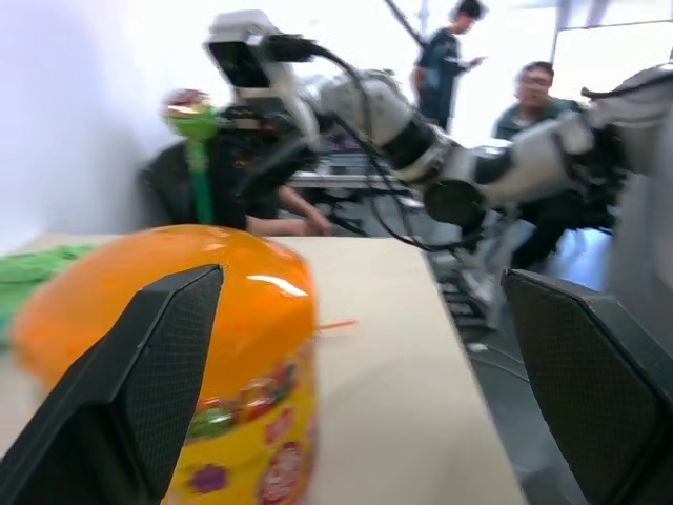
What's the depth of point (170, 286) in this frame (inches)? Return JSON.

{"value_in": 3}

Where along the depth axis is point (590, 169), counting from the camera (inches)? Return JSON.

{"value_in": 15}

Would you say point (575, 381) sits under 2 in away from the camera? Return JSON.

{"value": false}

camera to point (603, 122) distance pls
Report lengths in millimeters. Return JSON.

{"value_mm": 356}

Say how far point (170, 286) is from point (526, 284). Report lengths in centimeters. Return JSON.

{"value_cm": 8}

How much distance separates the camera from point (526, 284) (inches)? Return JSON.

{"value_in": 4}

